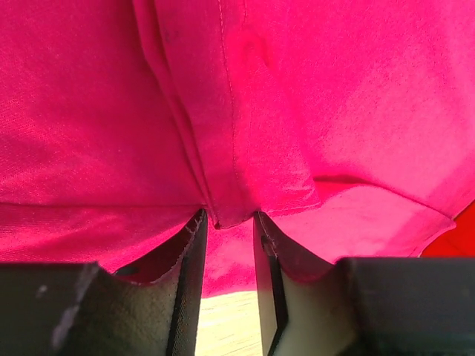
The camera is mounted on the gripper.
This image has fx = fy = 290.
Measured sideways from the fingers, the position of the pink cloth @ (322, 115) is 4.8 cm to the right.
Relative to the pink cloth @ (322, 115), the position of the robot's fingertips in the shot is lower.
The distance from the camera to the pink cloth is 15.3 cm.
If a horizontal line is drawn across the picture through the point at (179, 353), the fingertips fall above it.
